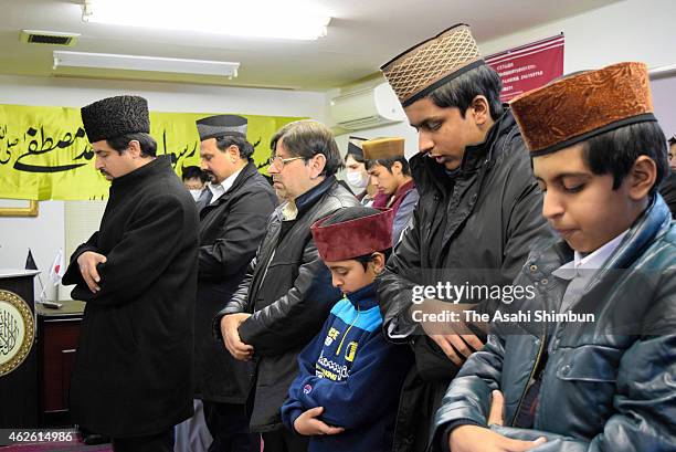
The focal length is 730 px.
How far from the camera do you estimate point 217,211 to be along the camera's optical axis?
327cm

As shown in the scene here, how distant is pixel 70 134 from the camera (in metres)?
6.68

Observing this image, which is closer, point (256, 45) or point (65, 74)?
point (256, 45)

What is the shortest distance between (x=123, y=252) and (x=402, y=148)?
7.15 feet

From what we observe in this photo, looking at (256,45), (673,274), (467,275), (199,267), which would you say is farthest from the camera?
(256,45)

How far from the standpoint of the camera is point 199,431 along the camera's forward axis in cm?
337

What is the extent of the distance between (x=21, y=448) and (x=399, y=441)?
340 cm

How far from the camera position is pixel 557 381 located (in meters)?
0.98

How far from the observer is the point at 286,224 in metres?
2.42

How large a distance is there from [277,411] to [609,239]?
140 cm

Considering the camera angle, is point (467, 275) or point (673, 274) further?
point (467, 275)

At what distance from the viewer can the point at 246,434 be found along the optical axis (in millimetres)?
3031

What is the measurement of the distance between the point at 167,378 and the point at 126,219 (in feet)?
1.89

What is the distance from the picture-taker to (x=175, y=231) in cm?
253

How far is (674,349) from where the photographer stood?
34.8 inches

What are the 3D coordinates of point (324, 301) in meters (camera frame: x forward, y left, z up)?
(2.15, 0.04, -0.22)

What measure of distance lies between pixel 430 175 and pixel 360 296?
40 cm

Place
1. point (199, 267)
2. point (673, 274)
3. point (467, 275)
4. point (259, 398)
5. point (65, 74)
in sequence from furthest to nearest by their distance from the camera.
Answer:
1. point (65, 74)
2. point (199, 267)
3. point (259, 398)
4. point (467, 275)
5. point (673, 274)

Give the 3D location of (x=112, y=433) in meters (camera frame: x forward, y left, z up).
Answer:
(2.46, 0.76, -0.70)

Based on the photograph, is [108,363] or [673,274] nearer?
[673,274]

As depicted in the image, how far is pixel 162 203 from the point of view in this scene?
2512mm

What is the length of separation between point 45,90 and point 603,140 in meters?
6.51

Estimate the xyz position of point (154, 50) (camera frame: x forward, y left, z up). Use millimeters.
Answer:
(5652, 1430, 1366)
